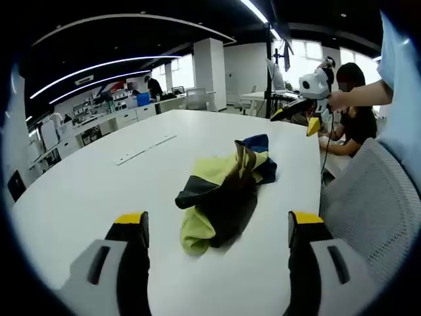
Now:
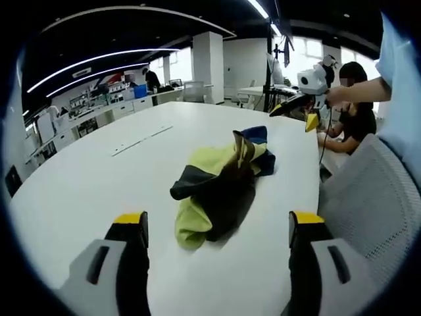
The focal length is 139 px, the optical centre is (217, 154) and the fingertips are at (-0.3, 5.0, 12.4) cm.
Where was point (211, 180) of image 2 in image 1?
[215, 189]
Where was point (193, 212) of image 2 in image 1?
[198, 221]
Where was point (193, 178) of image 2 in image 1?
[196, 188]
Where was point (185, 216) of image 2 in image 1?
[190, 224]
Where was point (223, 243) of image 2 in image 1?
[226, 249]
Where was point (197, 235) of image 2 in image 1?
[201, 242]
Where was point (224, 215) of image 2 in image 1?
[227, 223]
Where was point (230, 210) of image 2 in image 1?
[233, 218]
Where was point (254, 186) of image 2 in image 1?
[256, 194]
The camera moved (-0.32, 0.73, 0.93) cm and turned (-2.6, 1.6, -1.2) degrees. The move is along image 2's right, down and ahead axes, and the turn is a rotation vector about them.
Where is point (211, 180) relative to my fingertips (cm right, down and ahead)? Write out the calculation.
Same point in image 1: (215, 189)
Lens distortion: small
Without the rotation = (215, 189) rotated by (2.6, -1.6, 1.2) degrees = (210, 182)
Parallax in y = 182 - 180 = 2 px, too small to triangulate
Depth: about 20.0 cm
Right of the camera = (x - centre x) * depth / focal length = (211 - 217) * 20.0 / 139 = -0.9 cm
Down from the camera = (y - centre y) * depth / focal length = (180 - 154) * 20.0 / 139 = 3.7 cm
From the fingertips = (right, down, depth) - fingertips = (-0.9, 3.7, 20.0) - (-0.3, 5.0, 12.4) = (-0.6, -1.3, 7.6) cm
Would the fingertips close on that exact spot? no
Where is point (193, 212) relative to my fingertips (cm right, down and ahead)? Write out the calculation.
Same point in image 1: (198, 221)
Lens distortion: small
Without the rotation = (198, 221) rotated by (2.6, -1.6, 1.2) degrees = (193, 213)
Parallax in y = 213 - 212 = 1 px, too small to triangulate
Depth: about 19.3 cm
Right of the camera: about -3.5 cm
Down from the camera: about 8.7 cm
From the fingertips = (right, down, depth) - fingertips = (-3.5, 8.7, 19.3) - (-0.3, 5.0, 12.4) = (-3.2, 3.7, 6.9) cm
Would the fingertips close on that exact spot? no
